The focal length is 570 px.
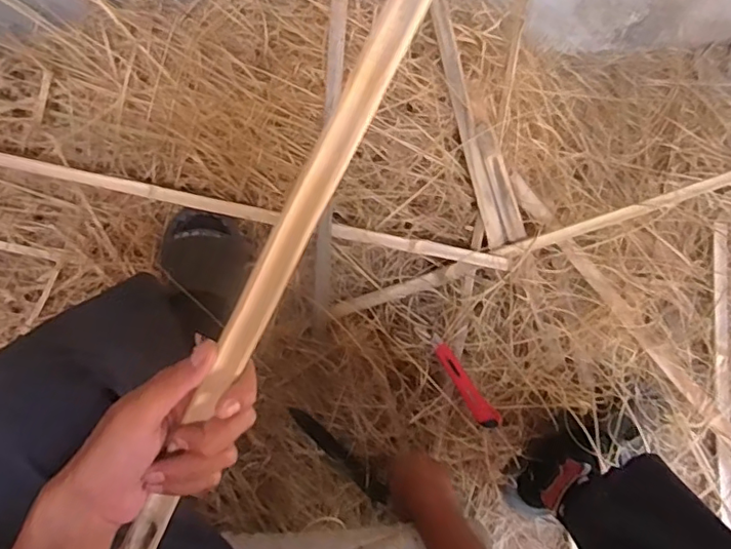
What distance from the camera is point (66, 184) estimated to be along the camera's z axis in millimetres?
925

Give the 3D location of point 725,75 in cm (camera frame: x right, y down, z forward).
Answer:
(72.8, -40.4, 111.5)

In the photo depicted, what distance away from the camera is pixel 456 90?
0.854 meters

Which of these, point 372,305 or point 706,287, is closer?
point 372,305

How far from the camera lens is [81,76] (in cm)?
87.7

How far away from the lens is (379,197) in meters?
0.886

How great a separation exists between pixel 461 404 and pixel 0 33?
3.079ft

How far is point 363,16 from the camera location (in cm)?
83.0

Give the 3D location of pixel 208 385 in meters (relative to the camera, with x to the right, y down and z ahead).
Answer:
(-0.101, 0.070, 0.377)

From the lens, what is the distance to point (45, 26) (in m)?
0.852

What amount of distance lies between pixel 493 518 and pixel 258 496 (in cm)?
35.9

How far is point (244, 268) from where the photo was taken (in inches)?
34.65

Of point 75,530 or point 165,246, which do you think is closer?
point 75,530

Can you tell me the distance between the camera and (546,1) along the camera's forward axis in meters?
0.977

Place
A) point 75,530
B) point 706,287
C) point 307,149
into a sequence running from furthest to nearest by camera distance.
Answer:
1. point 706,287
2. point 307,149
3. point 75,530

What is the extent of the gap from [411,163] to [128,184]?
0.425 metres

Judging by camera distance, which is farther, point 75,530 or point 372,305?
point 372,305

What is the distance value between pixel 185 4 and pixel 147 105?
0.168m

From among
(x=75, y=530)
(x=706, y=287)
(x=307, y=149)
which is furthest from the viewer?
(x=706, y=287)

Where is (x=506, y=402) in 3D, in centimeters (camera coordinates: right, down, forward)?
(21.9, 19.5, 89.3)

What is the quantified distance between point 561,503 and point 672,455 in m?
0.248

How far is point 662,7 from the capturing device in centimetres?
101.1

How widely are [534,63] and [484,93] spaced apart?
0.144m
